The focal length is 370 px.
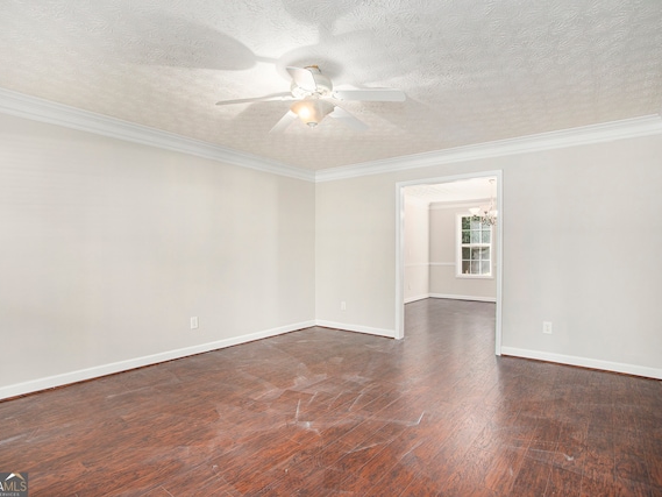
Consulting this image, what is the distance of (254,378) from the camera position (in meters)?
3.51

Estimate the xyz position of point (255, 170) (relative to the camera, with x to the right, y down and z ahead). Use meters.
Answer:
(-1.03, -1.06, 5.02)

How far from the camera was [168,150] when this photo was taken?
4.07 m

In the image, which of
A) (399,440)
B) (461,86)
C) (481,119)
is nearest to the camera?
(399,440)

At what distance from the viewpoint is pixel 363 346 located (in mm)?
4724

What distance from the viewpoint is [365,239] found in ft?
17.9

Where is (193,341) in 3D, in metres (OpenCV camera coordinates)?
(-1.61, 1.09, 4.31)

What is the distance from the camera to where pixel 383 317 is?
17.3ft

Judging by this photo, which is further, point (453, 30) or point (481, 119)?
point (481, 119)

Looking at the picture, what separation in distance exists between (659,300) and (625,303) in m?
0.25

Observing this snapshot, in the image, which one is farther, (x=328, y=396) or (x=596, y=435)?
(x=328, y=396)

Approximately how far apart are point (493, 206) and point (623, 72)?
5.38 metres

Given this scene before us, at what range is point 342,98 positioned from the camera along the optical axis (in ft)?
8.40

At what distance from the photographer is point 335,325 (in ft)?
18.8

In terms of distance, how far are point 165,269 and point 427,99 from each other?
315 cm

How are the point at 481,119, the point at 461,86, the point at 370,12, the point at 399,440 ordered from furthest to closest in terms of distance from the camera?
the point at 481,119
the point at 461,86
the point at 399,440
the point at 370,12

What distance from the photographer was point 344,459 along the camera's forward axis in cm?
215

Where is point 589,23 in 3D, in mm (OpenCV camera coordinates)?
(1444, -1256, 2082)

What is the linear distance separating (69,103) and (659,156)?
5.40 m

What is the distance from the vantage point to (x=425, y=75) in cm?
268

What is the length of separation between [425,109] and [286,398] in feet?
9.06

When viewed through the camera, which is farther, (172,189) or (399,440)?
(172,189)

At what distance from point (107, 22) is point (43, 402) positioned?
2.84m
